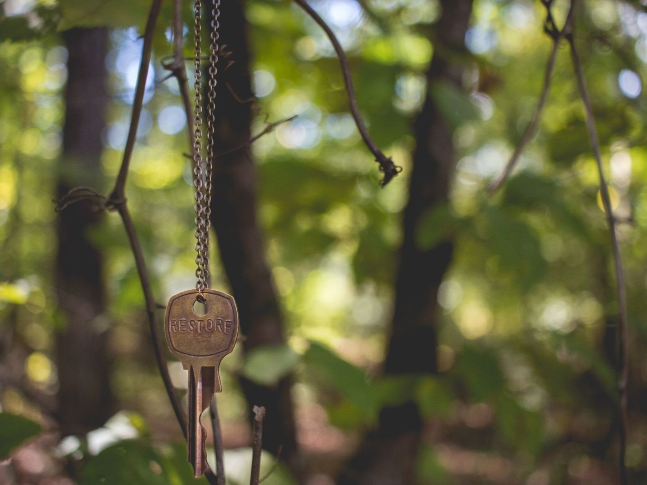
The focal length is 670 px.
From the lens, the thin twig at [152, 314] is about 20.9 cm away.
Seen from the camera, the key blade lies at a depth of 18.7 cm.
For the dry stick at [531, 124] versus the brass key, the deeper object is the dry stick.
The depth of the spot at [483, 356] is 36.5 cm.
In camera coordinates, the spot at [454, 51] has a depth of 37.9 cm.
The distance separating the dry stick at [531, 124] and the brass key at [201, 354] is roughly 16.3 cm.
In this image, the depth of the spot at [213, 313] is roughly 19.5 cm.
From the look of it, the spot at [235, 86] is 33.9 cm from the camera.
